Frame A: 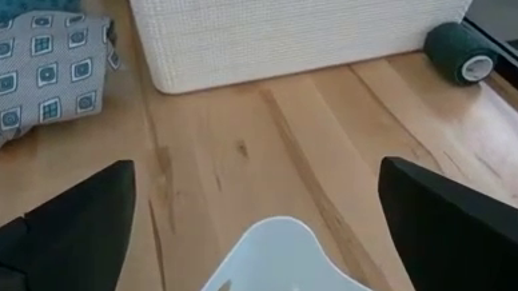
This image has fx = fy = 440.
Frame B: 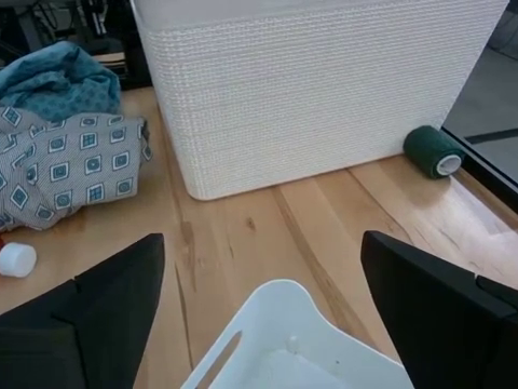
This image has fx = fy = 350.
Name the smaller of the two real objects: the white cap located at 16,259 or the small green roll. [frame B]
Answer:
the white cap
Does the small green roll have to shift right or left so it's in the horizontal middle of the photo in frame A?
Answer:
left
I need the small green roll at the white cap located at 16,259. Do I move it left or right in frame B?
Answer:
left
